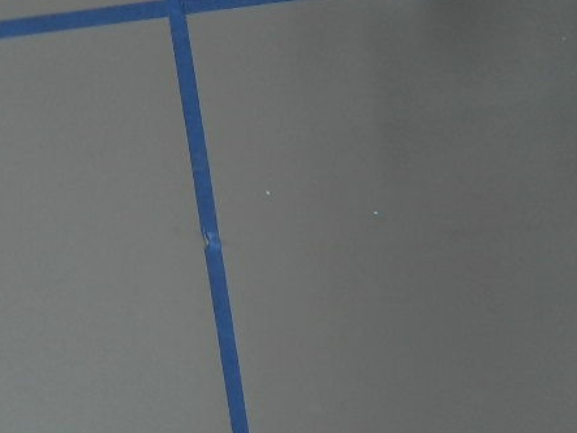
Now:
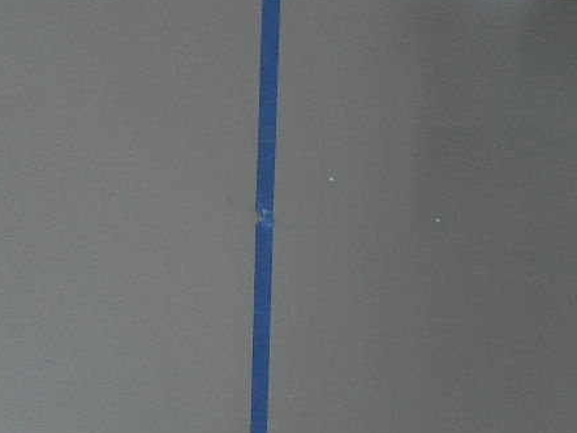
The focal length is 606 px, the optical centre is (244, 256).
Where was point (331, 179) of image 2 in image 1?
[268, 193]
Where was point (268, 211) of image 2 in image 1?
[214, 234]
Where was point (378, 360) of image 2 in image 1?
[345, 357]
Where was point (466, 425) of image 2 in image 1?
[442, 405]
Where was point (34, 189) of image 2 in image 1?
out of view
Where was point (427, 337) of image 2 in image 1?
[388, 326]
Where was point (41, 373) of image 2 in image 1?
[23, 427]
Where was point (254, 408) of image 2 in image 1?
[234, 425]
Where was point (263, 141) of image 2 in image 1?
[197, 168]
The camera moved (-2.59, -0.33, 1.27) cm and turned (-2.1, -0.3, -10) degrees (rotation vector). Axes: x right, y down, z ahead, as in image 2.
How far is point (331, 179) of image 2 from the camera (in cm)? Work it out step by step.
In image 1: (268, 193)
Lens distortion: small
Corrected for the turn = (268, 193) rotated by (2.1, 0.3, 10) degrees = (284, 176)
Disparity in x = 284 - 331 = -47 px
Pixels from centre = 284 - 244 = 40 px
Depth = (focal length · move right - pixels from centre · move ahead) / disparity = (606 · (-2.59) - 40 · 1.27) / (-47) = (-1569.54 - 50.8) / (-47) = -1620.34 / (-47) = 34.5 cm
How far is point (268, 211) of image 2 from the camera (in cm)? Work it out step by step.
In image 1: (214, 234)
Lens distortion: small
Corrected for the turn = (214, 234) rotated by (2.1, 0.3, 10) degrees = (223, 207)
Disparity in x = 223 - 268 = -45 px
Pixels from centre = 223 - 244 = -21 px
Depth = (focal length · move right - pixels from centre · move ahead) / disparity = (606 · (-2.59) - (-21) · 1.27) / (-45) = (-1569.54 - (-26.67)) / (-45) = -1542.87 / (-45) = 34.3 cm
